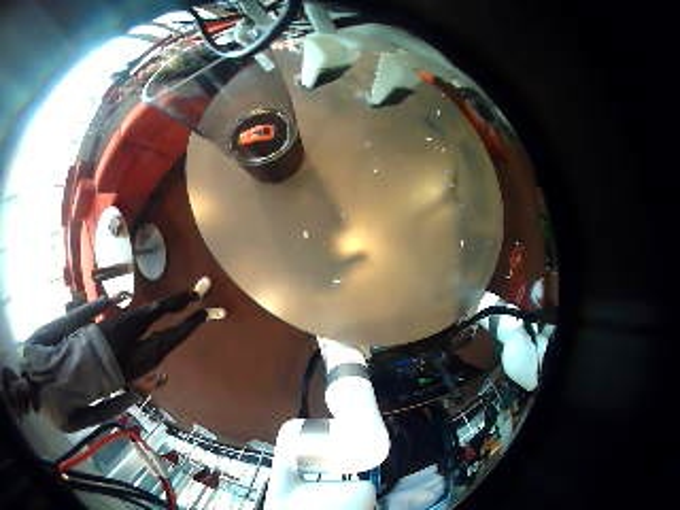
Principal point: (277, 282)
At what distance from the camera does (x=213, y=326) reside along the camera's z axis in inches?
55.18

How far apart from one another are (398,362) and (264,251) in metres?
0.497

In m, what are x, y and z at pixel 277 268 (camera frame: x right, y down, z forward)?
(0.002, -0.029, 0.321)

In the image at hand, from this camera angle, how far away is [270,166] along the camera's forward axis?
8.16 inches

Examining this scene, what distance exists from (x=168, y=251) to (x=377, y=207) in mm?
1656

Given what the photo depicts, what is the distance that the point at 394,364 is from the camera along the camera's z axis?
0.378 metres

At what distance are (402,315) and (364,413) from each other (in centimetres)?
21.3

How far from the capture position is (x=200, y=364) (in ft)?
5.197

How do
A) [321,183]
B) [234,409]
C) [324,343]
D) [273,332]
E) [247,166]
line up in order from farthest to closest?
[234,409] > [273,332] > [324,343] > [321,183] > [247,166]

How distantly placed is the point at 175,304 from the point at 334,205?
1.149m

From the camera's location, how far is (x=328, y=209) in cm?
26.9

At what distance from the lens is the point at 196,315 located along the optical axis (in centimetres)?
106.7

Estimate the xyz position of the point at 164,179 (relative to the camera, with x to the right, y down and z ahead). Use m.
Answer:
(-1.097, -1.019, 1.176)

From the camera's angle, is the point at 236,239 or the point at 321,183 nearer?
the point at 321,183

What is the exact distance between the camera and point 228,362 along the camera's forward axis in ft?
4.815

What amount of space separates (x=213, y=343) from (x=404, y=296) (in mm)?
1582

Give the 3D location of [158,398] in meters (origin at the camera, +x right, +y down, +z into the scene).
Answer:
(-2.487, 2.443, 2.350)

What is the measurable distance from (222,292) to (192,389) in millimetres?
1676

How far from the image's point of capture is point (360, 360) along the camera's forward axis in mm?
301

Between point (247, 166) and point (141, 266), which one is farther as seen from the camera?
point (141, 266)

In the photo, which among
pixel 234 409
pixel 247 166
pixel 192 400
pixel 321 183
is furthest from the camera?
pixel 192 400

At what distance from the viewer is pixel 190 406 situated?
6.565ft
